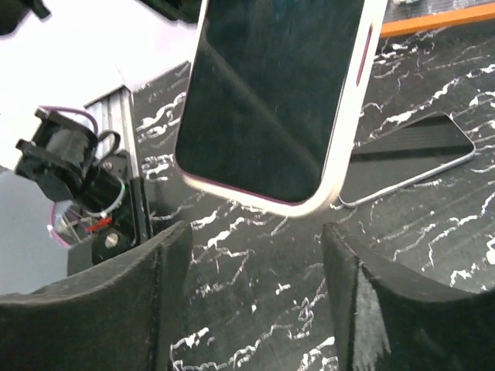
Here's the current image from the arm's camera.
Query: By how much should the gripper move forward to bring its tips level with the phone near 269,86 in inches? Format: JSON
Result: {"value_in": 0.7}
